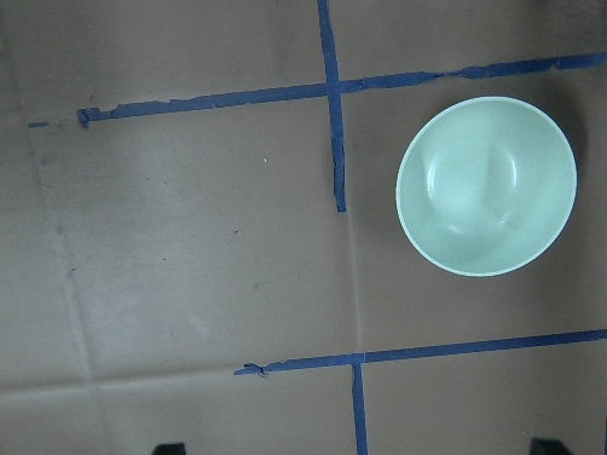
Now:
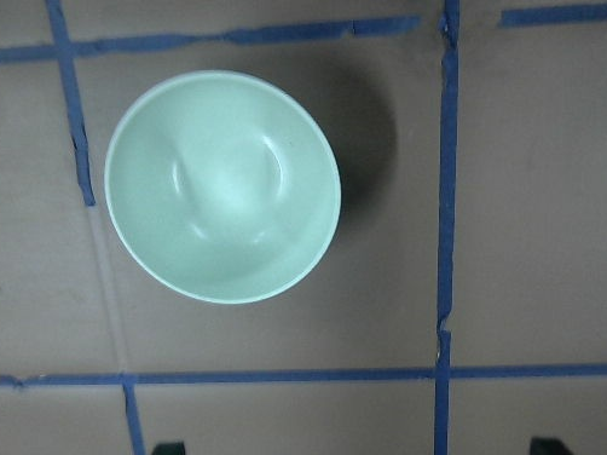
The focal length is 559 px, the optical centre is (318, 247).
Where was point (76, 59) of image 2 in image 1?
[343, 95]
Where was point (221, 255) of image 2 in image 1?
[456, 243]
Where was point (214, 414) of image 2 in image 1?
[428, 384]
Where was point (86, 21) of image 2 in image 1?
[355, 65]
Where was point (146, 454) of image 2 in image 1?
[365, 426]
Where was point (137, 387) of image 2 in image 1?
[364, 366]
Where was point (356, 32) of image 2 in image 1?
[560, 66]
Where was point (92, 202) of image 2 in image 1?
[344, 209]
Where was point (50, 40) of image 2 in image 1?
[323, 80]
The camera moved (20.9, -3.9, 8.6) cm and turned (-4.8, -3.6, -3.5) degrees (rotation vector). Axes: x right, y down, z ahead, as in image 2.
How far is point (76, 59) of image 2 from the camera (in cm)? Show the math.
Match in image 1: (343, 95)
Lens distortion: small
With the camera's turn undone = (343, 95) rotated by (4.8, 3.6, 3.5) degrees = (391, 45)
Parallax in x = 391 - 76 = 315 px
Pixels from centre = 391 - 318 = 73 px
Depth = (focal length × move right - pixels from centre × move ahead) / parallax = (559 × 20.9 - 73 × 8.6) / 315 = (11683.1 - 627.8) / 315 = 11055.3 / 315 = 35.1 cm
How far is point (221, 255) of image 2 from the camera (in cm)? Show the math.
Match in image 1: (456, 243)
Lens distortion: small
With the camera's turn undone = (456, 243) rotated by (4.8, 3.6, 3.5) degrees = (496, 205)
Parallax in x = 496 - 221 = 275 px
Pixels from centre = 496 - 318 = 178 px
Depth = (focal length × move right - pixels from centre × move ahead) / parallax = (559 × 20.9 - 178 × 8.6) / 275 = (11683.1 - 1530.8) / 275 = 10152.3 / 275 = 36.9 cm
